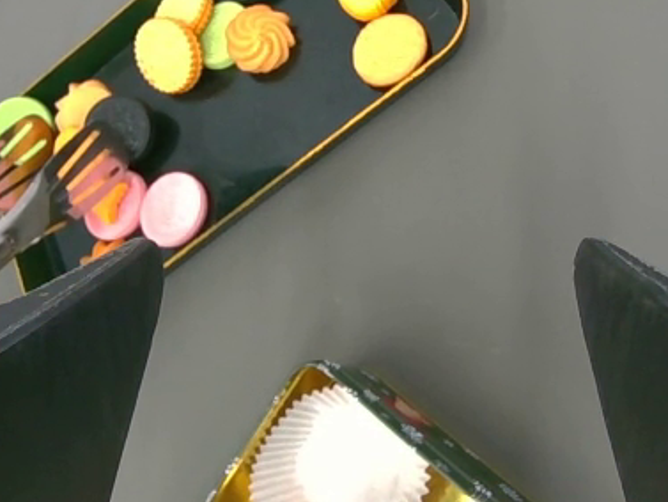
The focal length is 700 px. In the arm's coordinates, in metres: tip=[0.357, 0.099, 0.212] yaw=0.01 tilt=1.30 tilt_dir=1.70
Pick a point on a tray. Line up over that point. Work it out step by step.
Tray: pixel (245, 132)
Going straight down, the gripper lands at: (533, 359)
Gap right in the picture ≈ -0.159 m
Gap up in the picture ≈ 0.138 m
Picture right, in the arm's axes = (cos(yaw), sin(yaw)) = (cos(0.01), sin(0.01)) = (1.000, 0.010)
Picture up, in the arm's axes = (-sin(yaw), cos(yaw)) = (-0.010, 1.000)
Move = gap right * picture right + gap up * picture up = -0.159 * (1.000, 0.010) + 0.138 * (-0.010, 1.000) = (-0.160, 0.136) m
Target = tip + move = (0.357, 0.099) + (-0.160, 0.136) = (0.197, 0.235) m
Length of the move = sqrt((-0.160)^2 + 0.136^2) = 0.210 m
Lined up before the move (within 0.02 m)? 0.210 >= 0.02, so no
